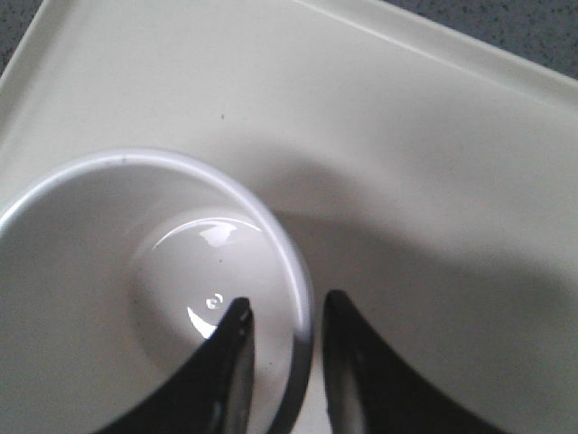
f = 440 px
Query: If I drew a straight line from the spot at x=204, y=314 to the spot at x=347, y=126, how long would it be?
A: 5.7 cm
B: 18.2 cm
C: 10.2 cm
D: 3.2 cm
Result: C
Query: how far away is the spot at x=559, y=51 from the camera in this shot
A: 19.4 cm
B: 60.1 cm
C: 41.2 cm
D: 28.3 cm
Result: A
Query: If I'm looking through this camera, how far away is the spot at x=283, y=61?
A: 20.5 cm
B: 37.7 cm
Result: A
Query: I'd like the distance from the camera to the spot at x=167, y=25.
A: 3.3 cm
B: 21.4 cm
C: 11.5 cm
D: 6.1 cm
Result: B
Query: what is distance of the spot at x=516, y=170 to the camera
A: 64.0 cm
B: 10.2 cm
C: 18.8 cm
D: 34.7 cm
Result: C
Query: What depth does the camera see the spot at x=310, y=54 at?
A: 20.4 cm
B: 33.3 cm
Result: A
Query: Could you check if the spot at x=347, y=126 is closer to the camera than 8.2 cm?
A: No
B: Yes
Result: A
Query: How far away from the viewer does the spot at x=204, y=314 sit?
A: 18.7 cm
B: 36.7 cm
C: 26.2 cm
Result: A
